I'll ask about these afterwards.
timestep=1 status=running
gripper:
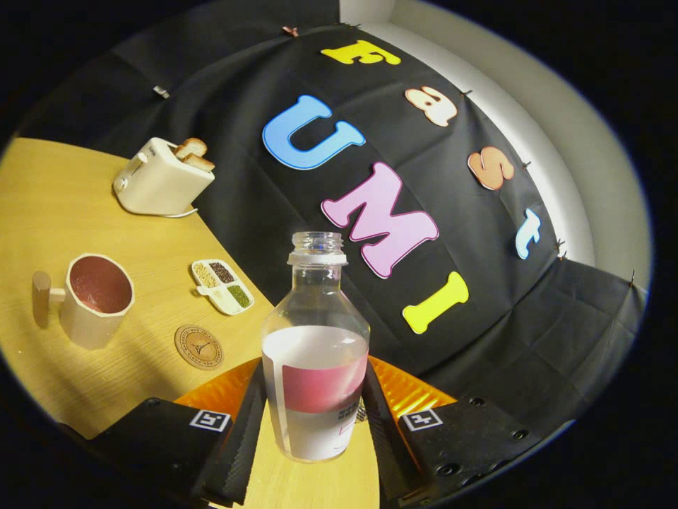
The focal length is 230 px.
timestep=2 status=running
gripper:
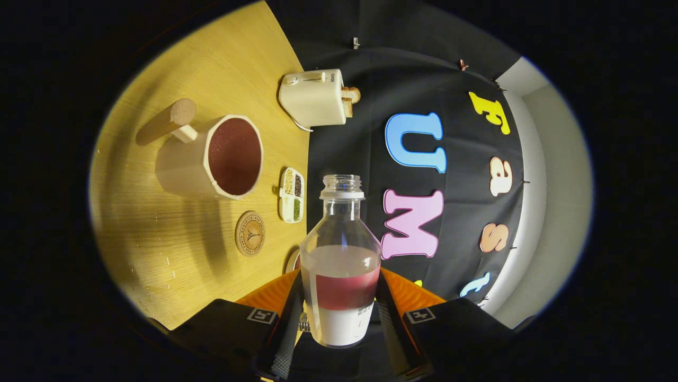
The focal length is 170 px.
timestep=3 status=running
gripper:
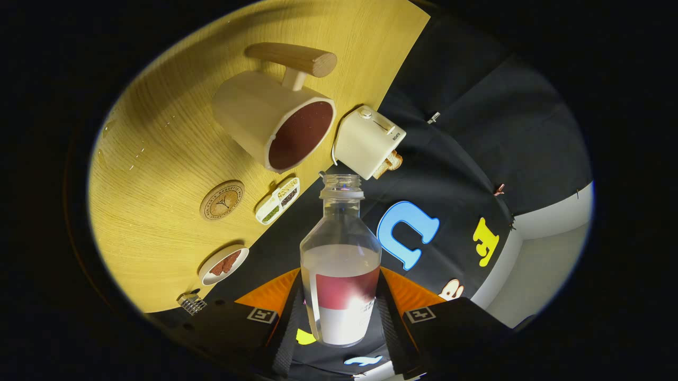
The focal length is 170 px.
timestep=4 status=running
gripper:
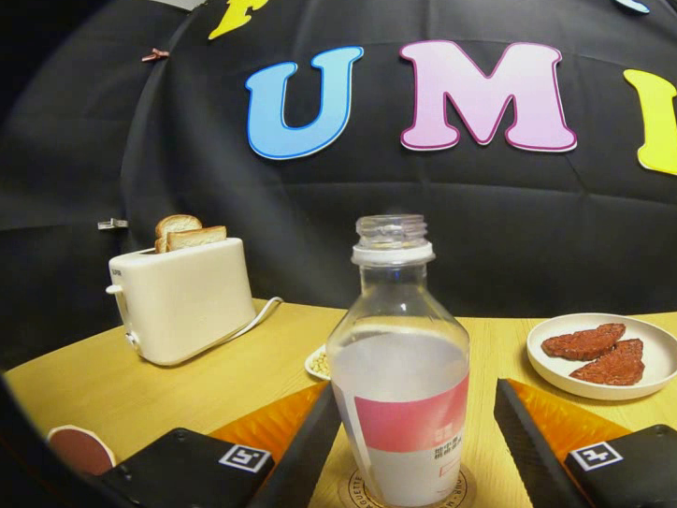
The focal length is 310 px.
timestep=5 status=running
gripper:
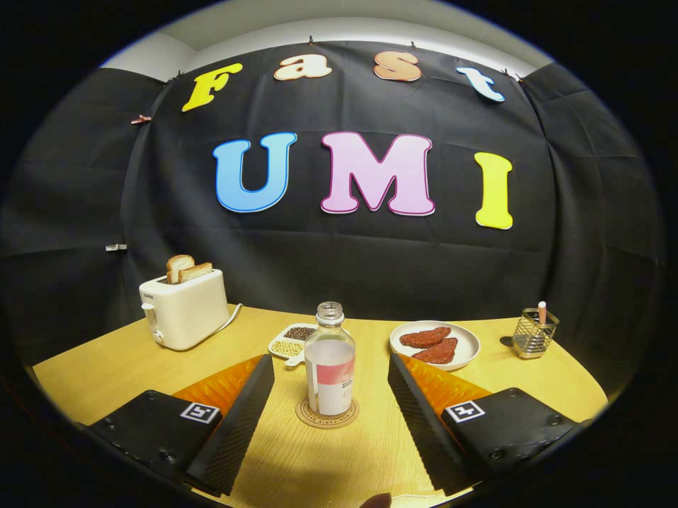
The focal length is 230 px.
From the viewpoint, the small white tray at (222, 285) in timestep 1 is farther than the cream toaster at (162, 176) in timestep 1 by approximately 11.4 cm.
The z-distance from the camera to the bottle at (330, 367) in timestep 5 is 20.3 cm.
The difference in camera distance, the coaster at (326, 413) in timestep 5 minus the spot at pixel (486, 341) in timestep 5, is -20.6 cm.
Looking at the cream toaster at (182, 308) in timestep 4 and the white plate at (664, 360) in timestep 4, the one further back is the cream toaster.
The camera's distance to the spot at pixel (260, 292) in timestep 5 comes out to 78.4 cm.
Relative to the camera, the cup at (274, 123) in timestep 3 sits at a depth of 8.5 cm.
